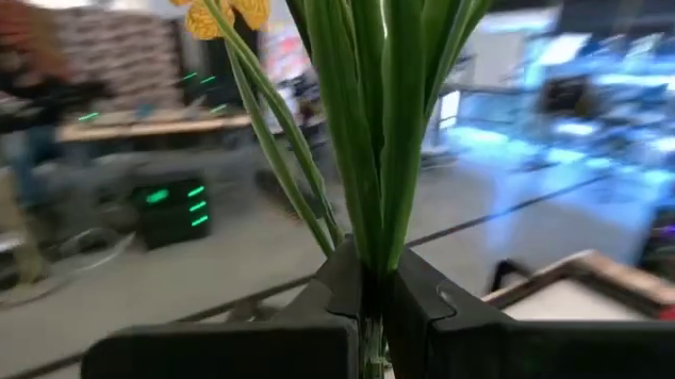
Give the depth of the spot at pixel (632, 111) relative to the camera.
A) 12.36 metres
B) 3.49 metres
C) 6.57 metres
B)

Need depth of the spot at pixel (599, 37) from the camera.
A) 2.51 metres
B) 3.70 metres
B)

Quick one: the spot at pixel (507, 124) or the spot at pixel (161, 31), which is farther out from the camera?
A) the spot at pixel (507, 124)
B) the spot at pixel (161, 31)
A)

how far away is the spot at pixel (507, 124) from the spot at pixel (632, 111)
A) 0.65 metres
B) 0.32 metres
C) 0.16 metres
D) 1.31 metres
D)

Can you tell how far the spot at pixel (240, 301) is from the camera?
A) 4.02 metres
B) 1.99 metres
B)

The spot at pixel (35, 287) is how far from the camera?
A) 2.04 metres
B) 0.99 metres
A)

